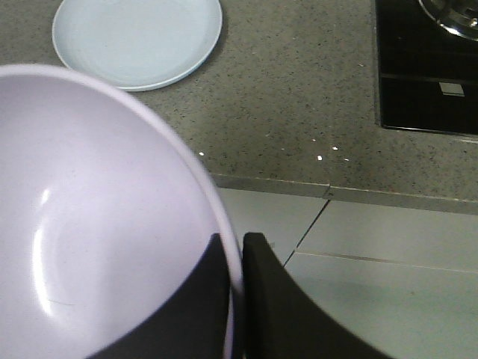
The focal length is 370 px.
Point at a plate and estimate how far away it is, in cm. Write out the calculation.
Position in the image: (143, 45)
Edges: (54, 45), (214, 45)
Apparent span = 214 − 54 = 160 px
Actual span ≈ 20.6 cm
Distance = focal length × actual span / apparent span = 370 × 20.6 / 160 = 47.6 cm
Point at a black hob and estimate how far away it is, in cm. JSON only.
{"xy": [427, 63], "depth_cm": 49.4}
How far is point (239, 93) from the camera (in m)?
0.48
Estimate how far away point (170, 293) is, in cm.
14.8
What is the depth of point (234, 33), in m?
0.52
